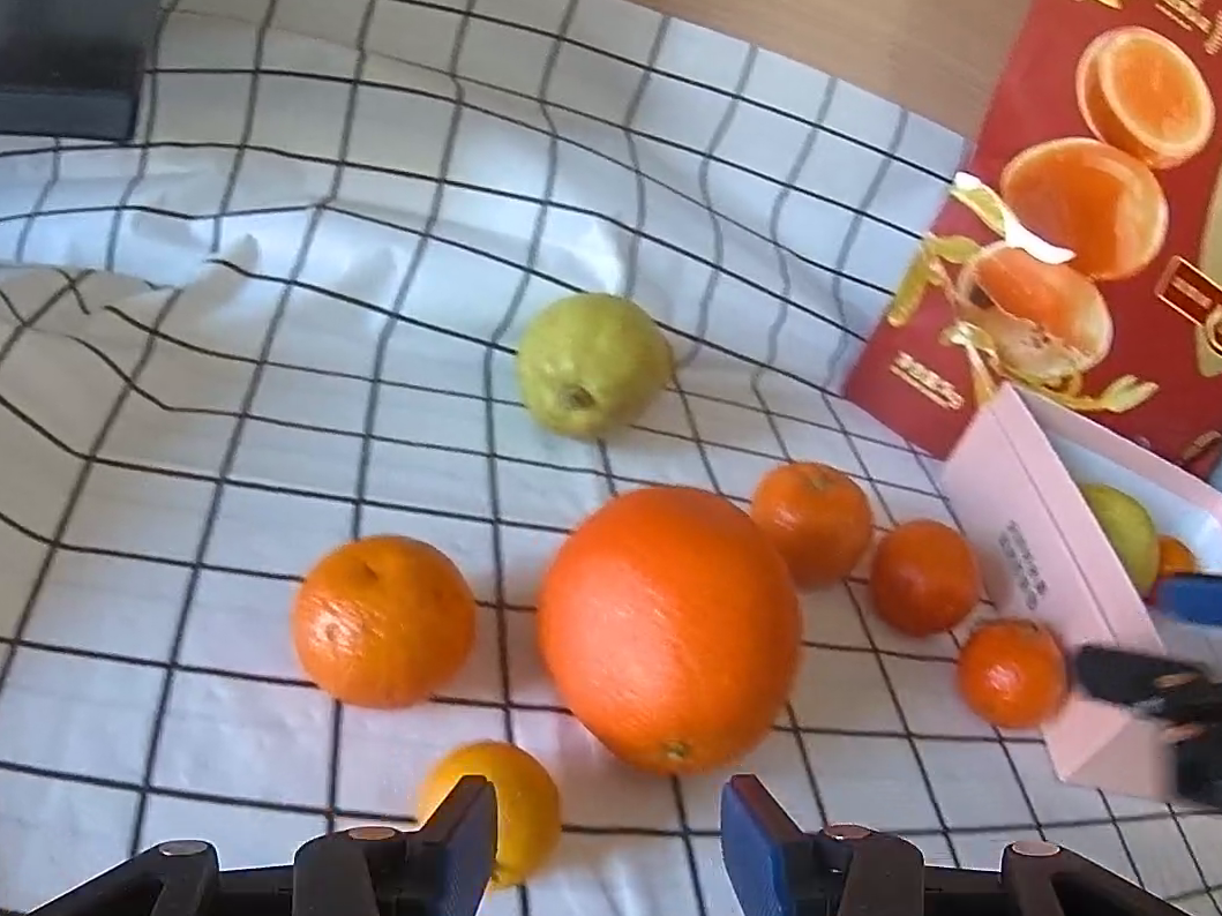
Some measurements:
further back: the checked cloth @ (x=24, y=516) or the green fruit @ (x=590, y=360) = green fruit
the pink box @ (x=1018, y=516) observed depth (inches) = 14.2
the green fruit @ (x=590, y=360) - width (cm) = 6.1
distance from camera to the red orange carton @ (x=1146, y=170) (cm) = 33.0
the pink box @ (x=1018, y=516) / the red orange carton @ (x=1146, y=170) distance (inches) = 7.7
